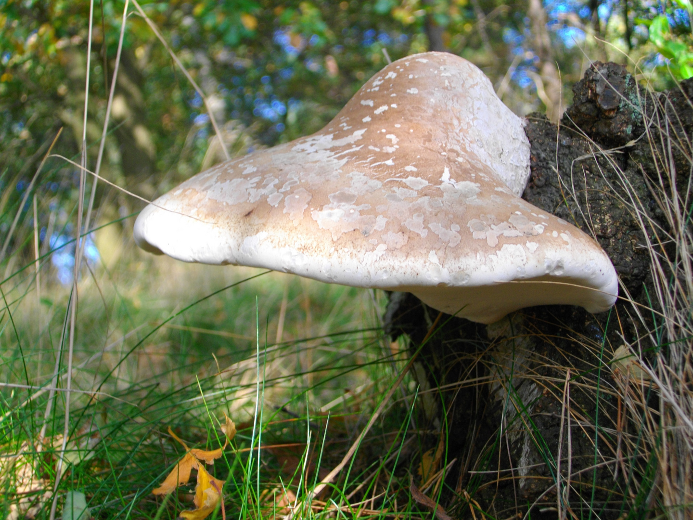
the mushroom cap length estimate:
17.5 centimeters
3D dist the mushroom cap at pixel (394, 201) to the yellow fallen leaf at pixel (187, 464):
14.9 centimeters
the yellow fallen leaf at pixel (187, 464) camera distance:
25.0 centimeters
